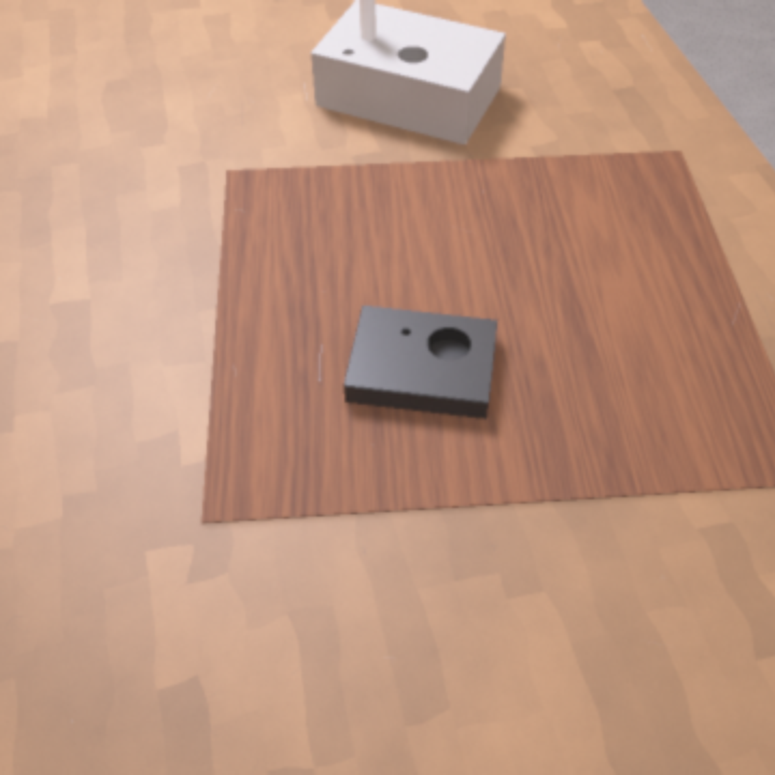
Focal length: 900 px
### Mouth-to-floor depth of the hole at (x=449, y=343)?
1.1 cm.

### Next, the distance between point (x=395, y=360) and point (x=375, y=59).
24.8 cm.

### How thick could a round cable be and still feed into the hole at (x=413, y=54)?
2.2 cm.

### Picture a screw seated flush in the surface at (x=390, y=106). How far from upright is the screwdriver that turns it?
90 degrees.

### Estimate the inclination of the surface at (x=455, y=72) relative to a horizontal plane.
0 degrees.

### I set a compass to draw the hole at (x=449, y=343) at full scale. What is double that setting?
2.5 cm.

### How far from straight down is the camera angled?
38 degrees.

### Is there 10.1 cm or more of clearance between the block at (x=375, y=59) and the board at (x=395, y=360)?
Yes.

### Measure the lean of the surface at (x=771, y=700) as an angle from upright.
90 degrees.

